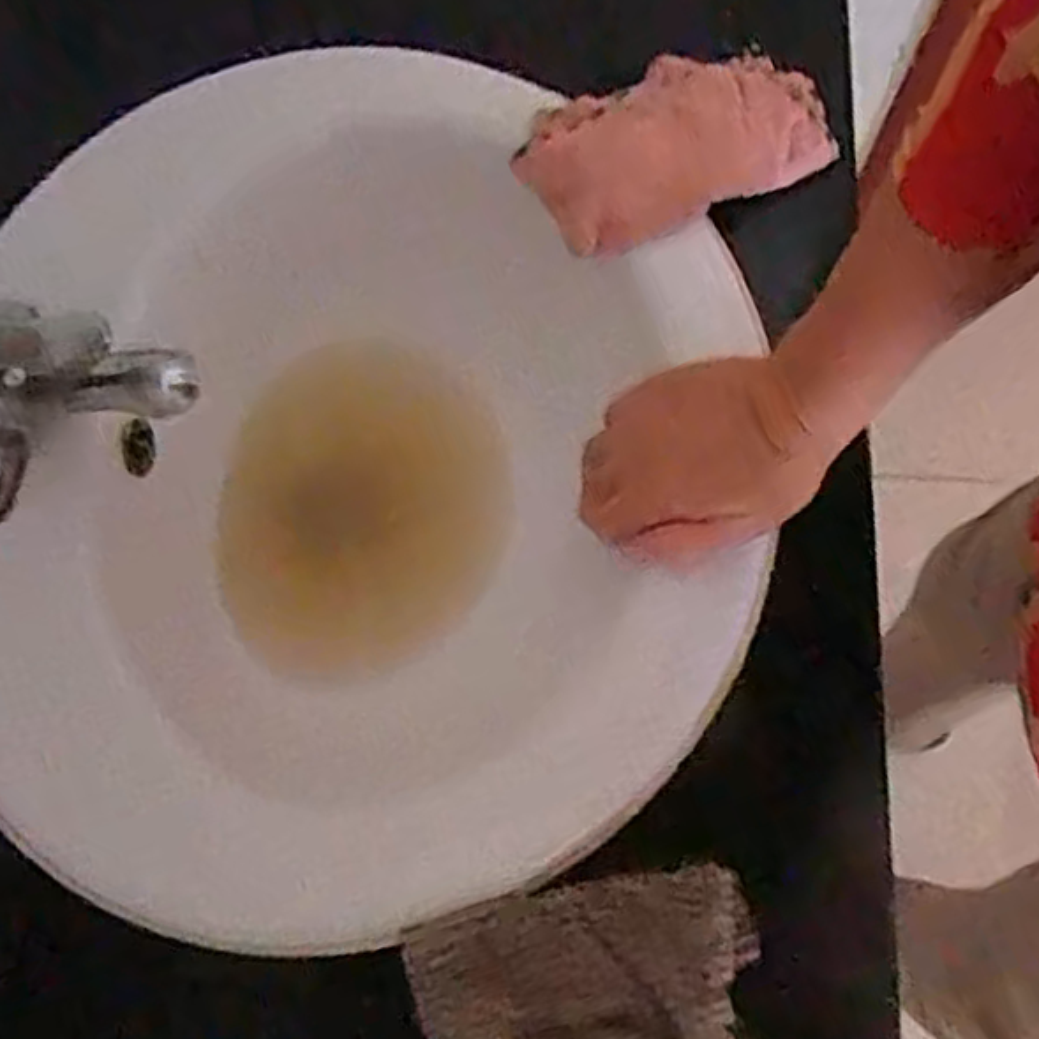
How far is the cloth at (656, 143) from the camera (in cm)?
63.1
